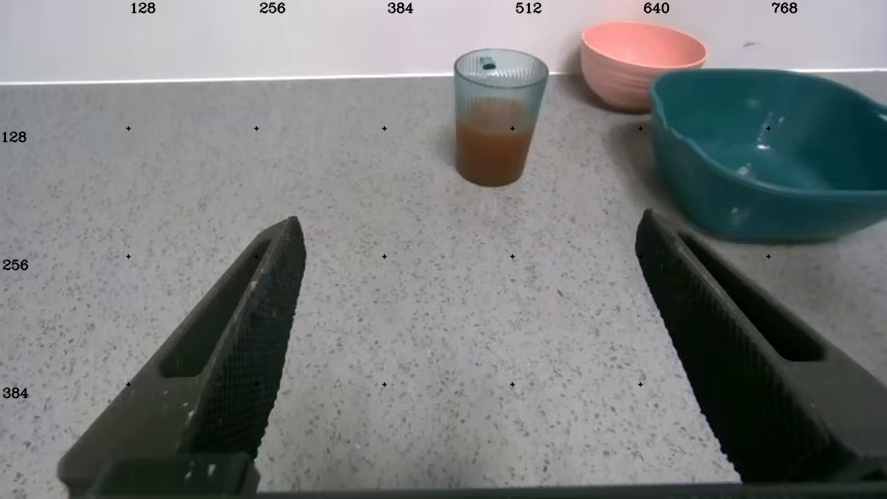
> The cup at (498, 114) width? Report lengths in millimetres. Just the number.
74
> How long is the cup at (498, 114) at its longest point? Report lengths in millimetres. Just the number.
130
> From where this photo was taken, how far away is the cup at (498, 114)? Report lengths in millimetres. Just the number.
390
